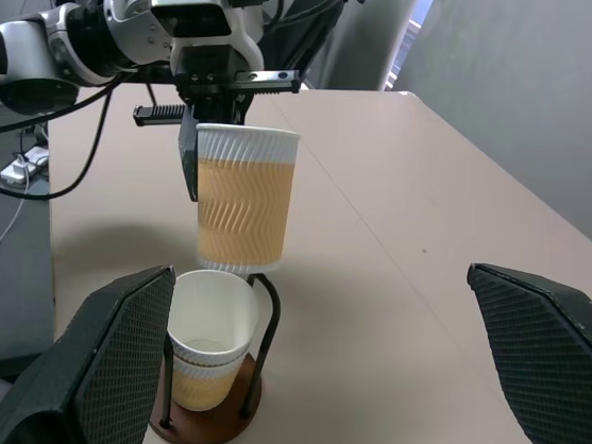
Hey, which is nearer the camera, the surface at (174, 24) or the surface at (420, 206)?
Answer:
The surface at (174, 24)
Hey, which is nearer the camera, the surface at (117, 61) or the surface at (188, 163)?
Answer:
The surface at (188, 163)
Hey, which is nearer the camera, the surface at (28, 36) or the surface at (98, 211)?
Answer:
The surface at (28, 36)
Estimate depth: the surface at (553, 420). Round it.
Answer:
About 7 cm
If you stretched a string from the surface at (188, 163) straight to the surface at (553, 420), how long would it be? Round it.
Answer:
About 26 cm
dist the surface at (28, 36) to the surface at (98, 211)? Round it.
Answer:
About 20 cm
